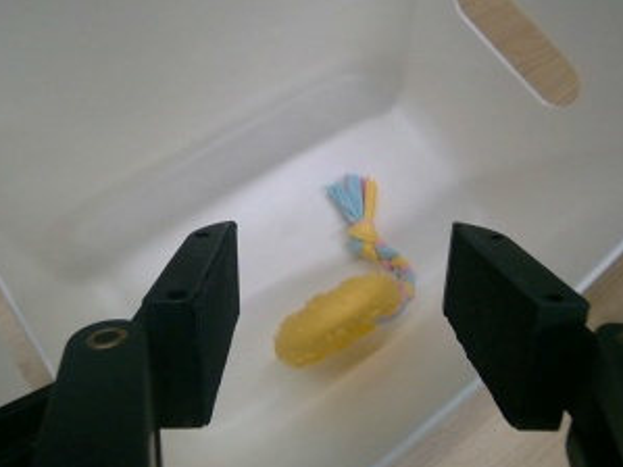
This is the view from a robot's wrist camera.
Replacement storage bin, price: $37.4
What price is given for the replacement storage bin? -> $37.4
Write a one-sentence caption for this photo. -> A yellow toy with a colourful rope lies in a white bin below a black gripper.
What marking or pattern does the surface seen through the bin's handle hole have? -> Light wood grain
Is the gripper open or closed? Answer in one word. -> Open
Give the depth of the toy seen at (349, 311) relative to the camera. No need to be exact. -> 23 cm.
